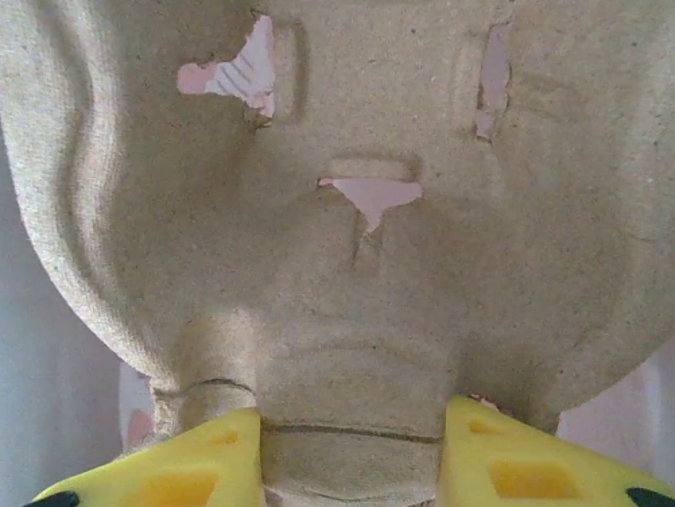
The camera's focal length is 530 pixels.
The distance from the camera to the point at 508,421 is 0.082 meters.
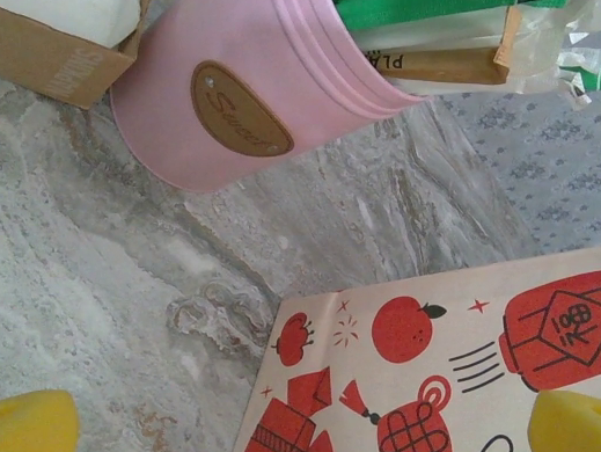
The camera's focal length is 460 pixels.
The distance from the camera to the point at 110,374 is 0.230 meters.
